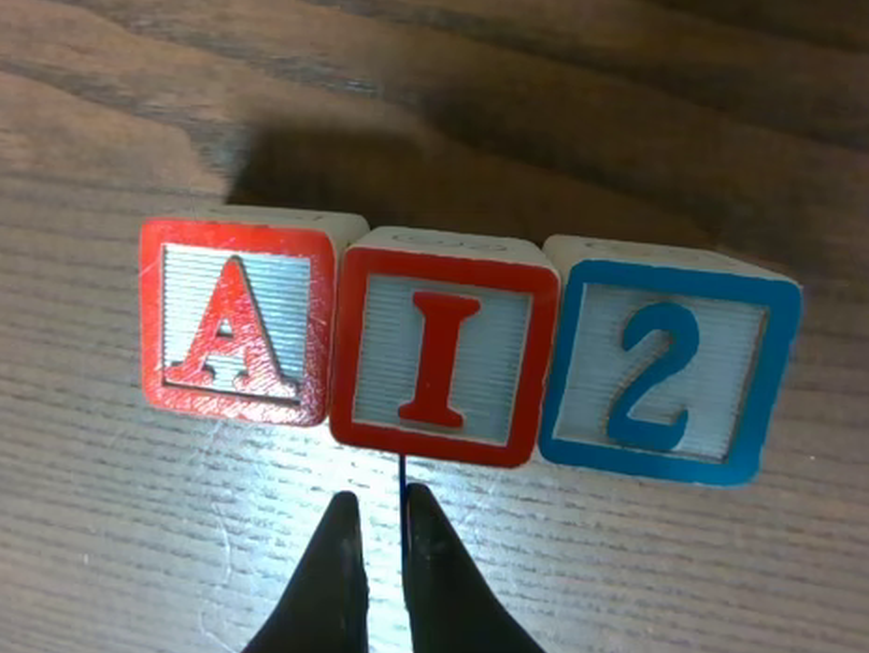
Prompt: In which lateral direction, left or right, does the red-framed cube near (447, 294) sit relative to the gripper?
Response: right

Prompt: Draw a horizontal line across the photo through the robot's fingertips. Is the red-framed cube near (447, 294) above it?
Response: yes

